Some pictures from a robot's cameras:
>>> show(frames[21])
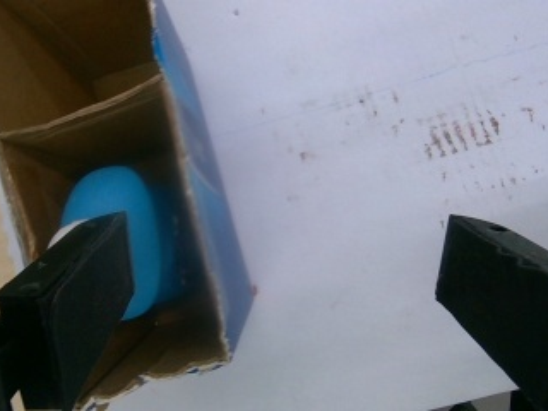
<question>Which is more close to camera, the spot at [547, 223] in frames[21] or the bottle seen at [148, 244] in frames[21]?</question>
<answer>bottle seen at [148, 244] in frames[21]</answer>
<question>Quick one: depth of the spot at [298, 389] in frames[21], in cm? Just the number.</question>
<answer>34.8</answer>
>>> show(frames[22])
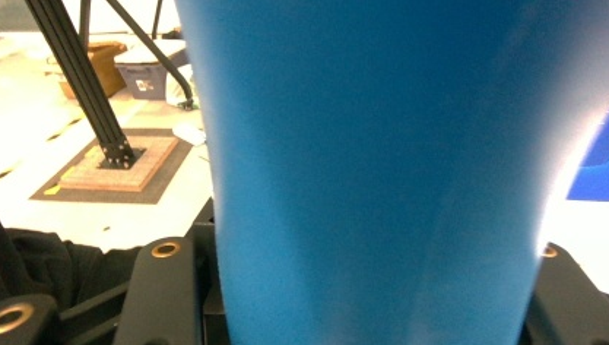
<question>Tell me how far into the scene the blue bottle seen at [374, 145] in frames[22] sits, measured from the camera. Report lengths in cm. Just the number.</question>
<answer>4.5</answer>
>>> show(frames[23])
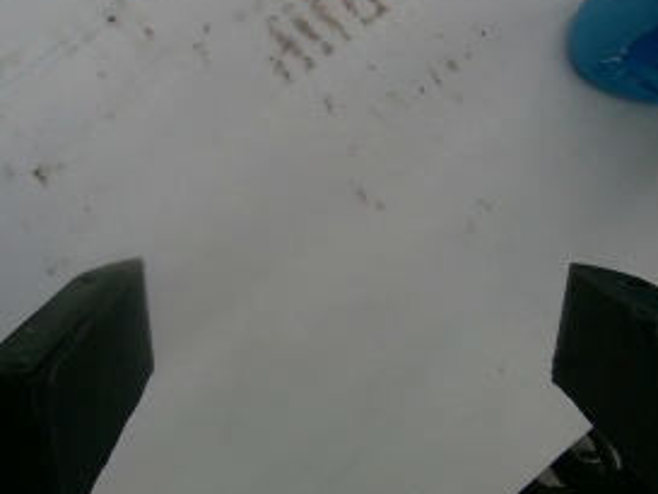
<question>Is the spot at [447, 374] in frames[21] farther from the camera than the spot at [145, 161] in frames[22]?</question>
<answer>Nope</answer>
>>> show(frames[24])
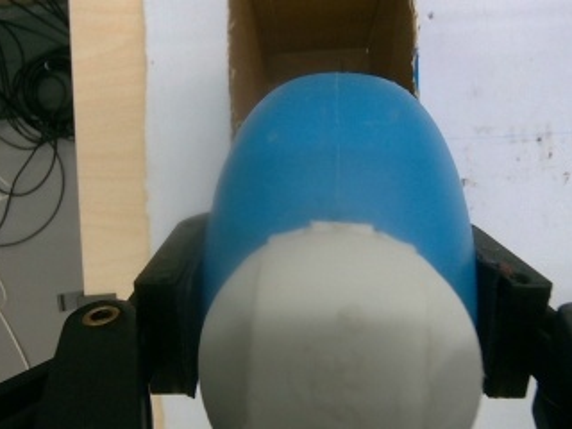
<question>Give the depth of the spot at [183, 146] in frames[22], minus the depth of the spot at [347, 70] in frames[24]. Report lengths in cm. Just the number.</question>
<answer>135.6</answer>
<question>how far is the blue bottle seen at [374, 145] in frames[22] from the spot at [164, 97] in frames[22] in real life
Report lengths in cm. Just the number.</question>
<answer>242.1</answer>
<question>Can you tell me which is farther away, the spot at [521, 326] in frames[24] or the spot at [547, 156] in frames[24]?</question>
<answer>spot at [547, 156] in frames[24]</answer>
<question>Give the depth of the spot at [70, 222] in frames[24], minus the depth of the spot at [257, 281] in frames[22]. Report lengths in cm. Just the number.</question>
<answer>104.3</answer>
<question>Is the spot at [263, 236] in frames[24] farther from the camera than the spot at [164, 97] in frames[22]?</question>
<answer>Nope</answer>
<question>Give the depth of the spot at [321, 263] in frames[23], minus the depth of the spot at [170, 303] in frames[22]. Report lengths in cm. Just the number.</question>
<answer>17.7</answer>
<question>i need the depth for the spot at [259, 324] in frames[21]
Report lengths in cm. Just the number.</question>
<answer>35.0</answer>
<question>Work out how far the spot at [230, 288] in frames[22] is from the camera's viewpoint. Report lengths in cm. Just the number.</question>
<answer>6.9</answer>
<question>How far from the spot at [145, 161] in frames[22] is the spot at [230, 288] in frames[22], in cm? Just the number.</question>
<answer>171.2</answer>
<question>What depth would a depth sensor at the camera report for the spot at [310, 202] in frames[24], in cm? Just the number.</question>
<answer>6.4</answer>
